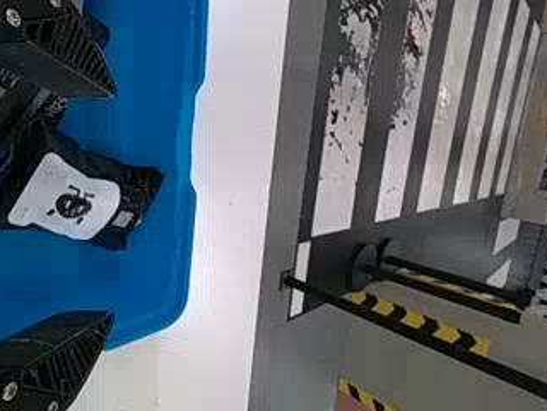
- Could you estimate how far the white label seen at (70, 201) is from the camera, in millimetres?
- About 236 mm.
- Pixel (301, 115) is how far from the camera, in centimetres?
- About 171.7 cm.
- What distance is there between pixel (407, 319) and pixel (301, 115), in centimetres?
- About 142.7 cm.
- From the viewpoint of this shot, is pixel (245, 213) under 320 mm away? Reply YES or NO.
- NO.
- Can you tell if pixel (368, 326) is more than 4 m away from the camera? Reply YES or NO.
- NO.
